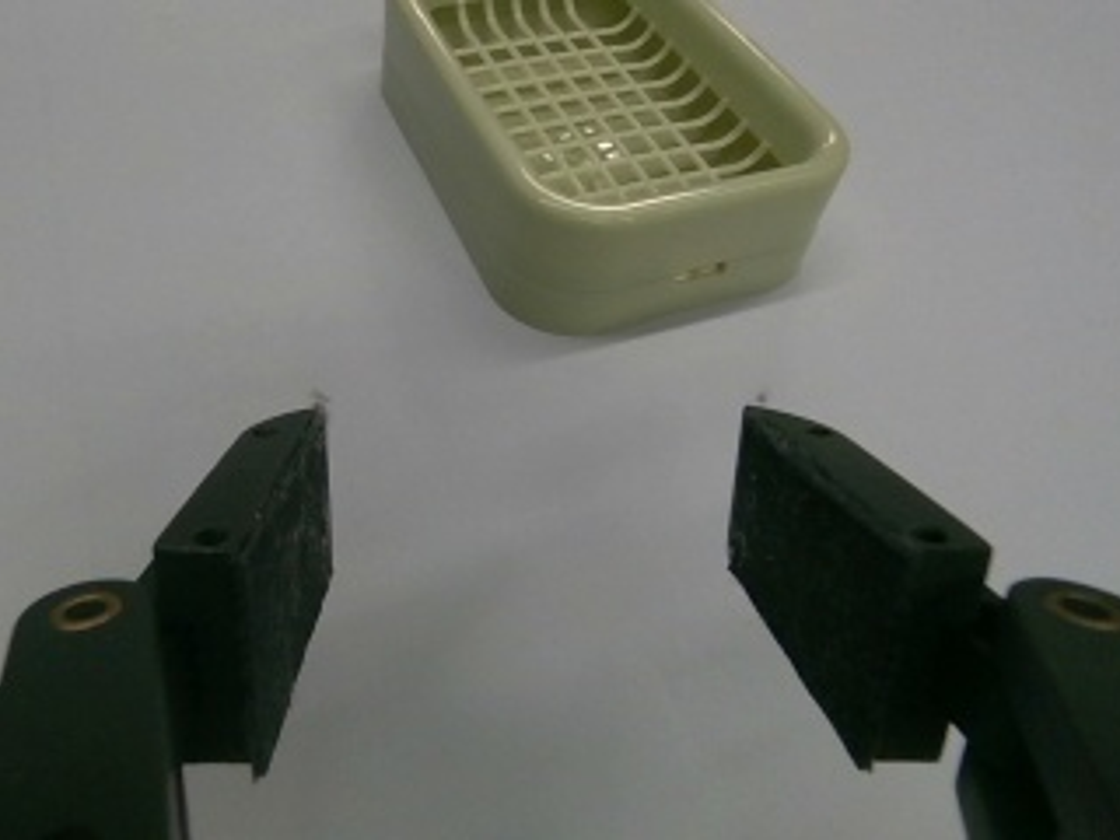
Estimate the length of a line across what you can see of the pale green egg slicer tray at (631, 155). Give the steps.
Real size ≈ 9.9 cm
Edges: (425, 166), (841, 166)
Size in pixels = 841 − 425 = 416 px
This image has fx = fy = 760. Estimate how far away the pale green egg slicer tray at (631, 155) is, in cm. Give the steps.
Depth = focal length × real size / size in pixels = 760 × 9.9 / 416 = 18.1 cm
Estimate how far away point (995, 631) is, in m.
0.065
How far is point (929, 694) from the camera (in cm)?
6.9
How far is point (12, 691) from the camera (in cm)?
5.6
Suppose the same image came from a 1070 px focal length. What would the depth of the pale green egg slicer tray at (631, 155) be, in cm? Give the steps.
Depth = focal length × real size / size in pixels = 1070 × 9.9 / 416 = 25.5 cm
